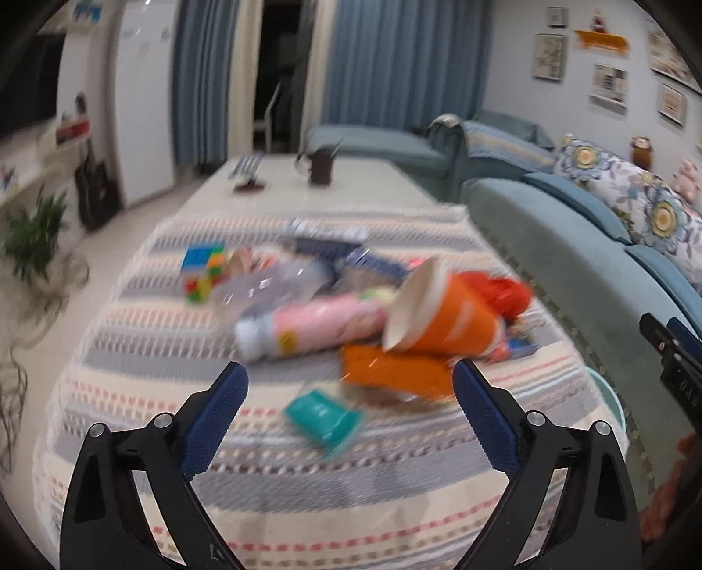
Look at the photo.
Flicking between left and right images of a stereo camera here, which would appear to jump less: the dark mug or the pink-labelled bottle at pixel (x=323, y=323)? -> The dark mug
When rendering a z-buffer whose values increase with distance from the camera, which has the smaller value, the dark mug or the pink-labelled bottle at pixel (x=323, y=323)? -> The pink-labelled bottle
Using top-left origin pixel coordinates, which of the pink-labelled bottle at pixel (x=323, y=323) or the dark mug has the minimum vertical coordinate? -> The dark mug
